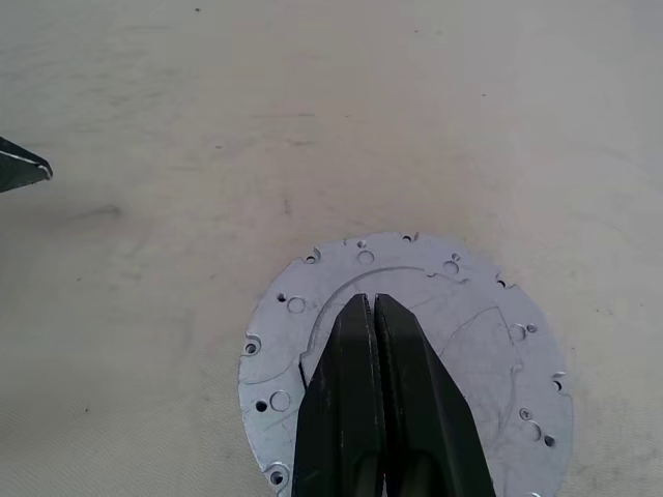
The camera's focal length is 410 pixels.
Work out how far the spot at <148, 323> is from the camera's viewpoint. roughly 0.145 m
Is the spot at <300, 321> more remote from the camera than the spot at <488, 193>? no
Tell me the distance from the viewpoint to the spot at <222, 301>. roughly 0.152 m
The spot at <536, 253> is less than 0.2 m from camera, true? yes
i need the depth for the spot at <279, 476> roughly 0.088 m
